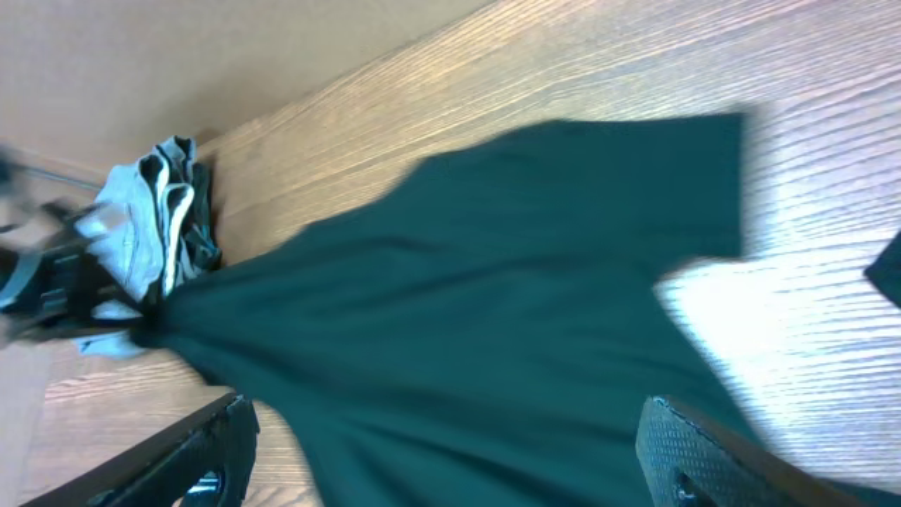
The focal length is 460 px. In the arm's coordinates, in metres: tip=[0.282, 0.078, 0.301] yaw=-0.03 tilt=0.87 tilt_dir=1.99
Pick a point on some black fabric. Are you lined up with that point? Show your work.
Black fabric: pixel (455, 340)
Where the gripper would land if lowered straight down: (630, 413)
Offset right in the image ≈ -0.154 m
Offset up in the image ≈ 0.067 m
Image right, in the arm's axes = (cos(yaw), sin(yaw)) = (cos(-0.03), sin(-0.03)) = (1.000, -0.030)
Image up, in the arm's axes = (-sin(yaw), cos(yaw)) = (0.030, 1.000)
Move = offset right × image right + offset up × image up = -0.154 × (1.000, -0.030) + 0.067 × (0.030, 1.000) = (-0.152, 0.072) m
Goal = tip + move = (0.282, 0.078) + (-0.152, 0.072) = (0.130, 0.150) m
Length of the move = √((-0.152)² + 0.072²) = 0.168 m
Lined up (within 0.02 m)? 0.168 ≥ 0.02, so no
